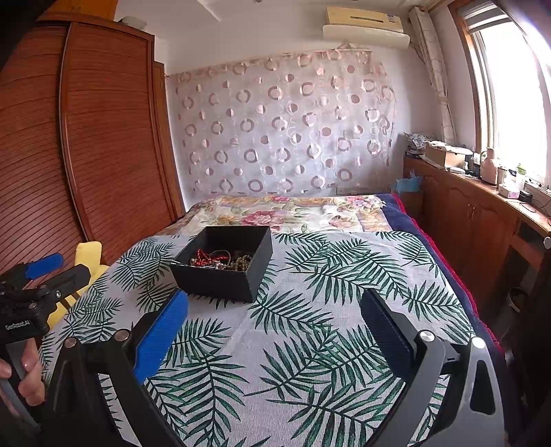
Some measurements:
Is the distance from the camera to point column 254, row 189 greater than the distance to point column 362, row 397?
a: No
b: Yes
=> b
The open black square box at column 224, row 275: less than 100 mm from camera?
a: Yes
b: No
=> b
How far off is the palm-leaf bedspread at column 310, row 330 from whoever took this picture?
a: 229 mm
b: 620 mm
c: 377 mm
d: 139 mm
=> a
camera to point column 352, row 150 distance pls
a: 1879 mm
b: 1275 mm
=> a
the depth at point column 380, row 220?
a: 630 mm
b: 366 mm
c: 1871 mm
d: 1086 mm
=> d
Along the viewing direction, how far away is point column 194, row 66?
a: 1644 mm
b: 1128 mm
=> a
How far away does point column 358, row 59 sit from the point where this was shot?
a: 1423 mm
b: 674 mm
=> a
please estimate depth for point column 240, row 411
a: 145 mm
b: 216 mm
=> a
